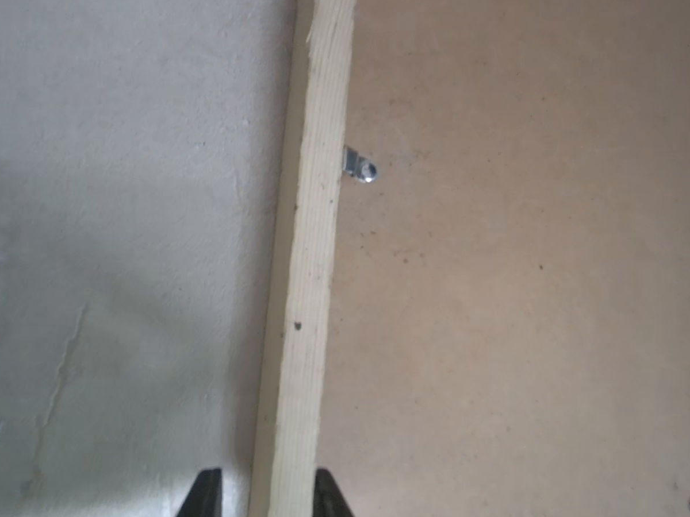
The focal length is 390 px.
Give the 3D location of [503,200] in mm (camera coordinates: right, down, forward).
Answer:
(62, -22, 176)

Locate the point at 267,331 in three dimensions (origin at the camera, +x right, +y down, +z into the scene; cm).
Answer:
(-2.7, 2.3, 12.7)

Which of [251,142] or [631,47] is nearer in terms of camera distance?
[251,142]

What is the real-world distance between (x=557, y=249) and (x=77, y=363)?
0.629 feet

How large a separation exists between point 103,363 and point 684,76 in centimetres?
28.8

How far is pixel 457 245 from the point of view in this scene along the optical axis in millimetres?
164

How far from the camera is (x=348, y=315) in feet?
0.47

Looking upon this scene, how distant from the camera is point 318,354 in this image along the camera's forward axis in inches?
4.67

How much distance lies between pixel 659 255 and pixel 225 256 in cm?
20.3

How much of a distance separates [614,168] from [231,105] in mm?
175

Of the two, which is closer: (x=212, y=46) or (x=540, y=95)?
(x=212, y=46)

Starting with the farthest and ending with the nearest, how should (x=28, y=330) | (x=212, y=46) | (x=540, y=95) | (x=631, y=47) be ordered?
(x=631, y=47)
(x=540, y=95)
(x=212, y=46)
(x=28, y=330)

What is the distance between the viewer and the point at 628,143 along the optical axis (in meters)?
0.21

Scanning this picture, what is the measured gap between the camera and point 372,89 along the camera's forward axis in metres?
0.15

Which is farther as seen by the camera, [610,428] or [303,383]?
[610,428]

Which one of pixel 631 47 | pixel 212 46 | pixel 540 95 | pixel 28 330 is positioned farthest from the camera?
pixel 631 47

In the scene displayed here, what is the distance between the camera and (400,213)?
0.15 metres

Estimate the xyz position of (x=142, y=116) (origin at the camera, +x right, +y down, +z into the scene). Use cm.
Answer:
(-6.6, -4.3, 11.6)

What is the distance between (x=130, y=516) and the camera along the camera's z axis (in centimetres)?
10.8

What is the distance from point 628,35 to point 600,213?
81 mm

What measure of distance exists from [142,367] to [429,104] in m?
0.14

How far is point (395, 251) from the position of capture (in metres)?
0.15

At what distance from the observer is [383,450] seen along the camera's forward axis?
0.15m
